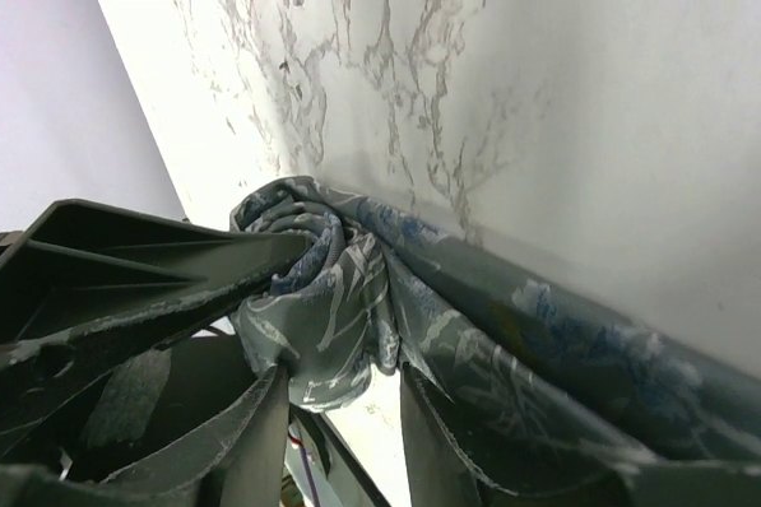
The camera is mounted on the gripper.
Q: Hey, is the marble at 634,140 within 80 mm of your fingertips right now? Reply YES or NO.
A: NO
